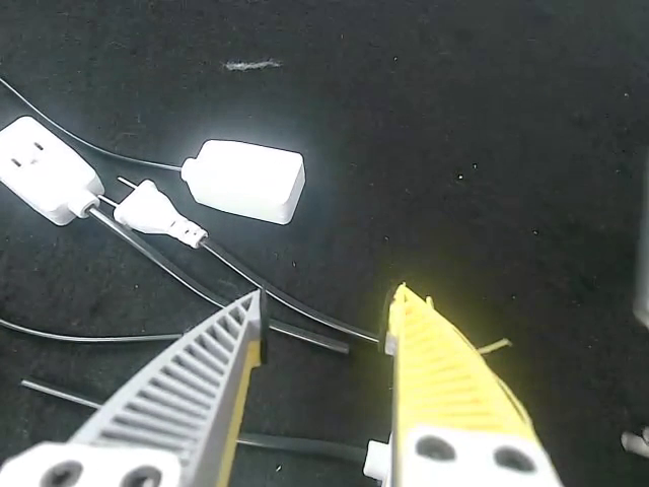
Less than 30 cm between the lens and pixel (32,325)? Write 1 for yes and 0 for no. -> 1
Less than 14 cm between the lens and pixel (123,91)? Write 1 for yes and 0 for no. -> 0
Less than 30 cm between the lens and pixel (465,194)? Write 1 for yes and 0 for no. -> 1
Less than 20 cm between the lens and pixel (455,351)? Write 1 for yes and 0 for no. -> 1
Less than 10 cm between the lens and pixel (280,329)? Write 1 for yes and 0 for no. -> 0
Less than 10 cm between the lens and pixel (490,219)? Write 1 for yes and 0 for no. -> 0
